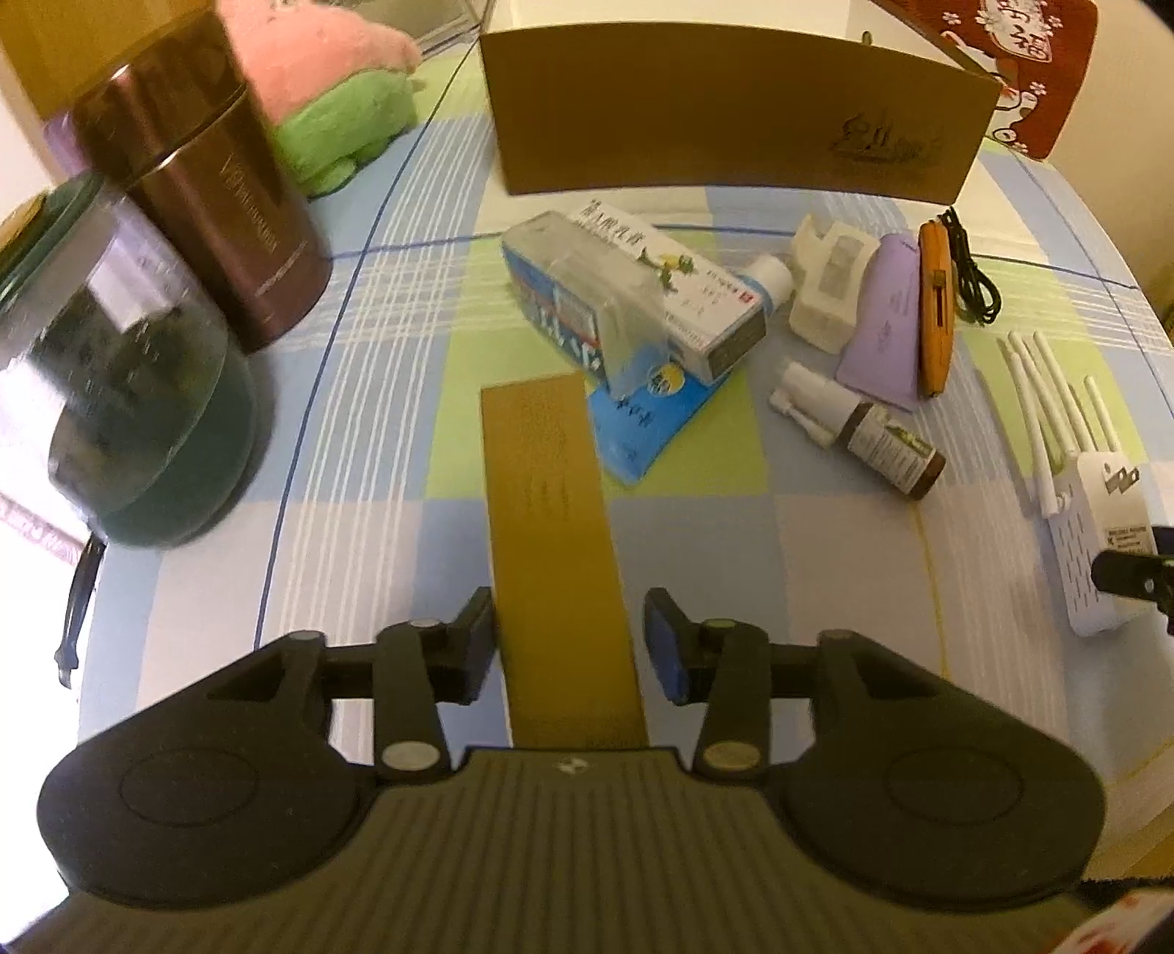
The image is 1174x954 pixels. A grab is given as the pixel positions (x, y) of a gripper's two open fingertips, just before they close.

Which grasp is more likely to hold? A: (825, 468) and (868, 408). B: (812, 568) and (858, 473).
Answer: A

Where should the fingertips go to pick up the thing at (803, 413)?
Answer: [[820, 485], [900, 411]]

